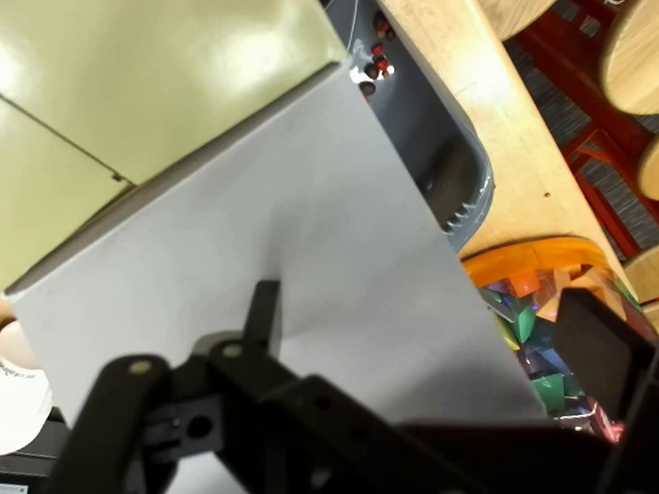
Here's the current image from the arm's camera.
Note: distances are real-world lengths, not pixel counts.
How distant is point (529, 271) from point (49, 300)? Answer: 0.450 meters
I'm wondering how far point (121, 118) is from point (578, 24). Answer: 1.449 meters
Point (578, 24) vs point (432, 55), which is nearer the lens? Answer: Point (432, 55)
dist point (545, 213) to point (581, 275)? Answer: 0.088 meters
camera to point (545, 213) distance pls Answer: 0.509 meters
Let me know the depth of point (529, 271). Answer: 0.512 meters
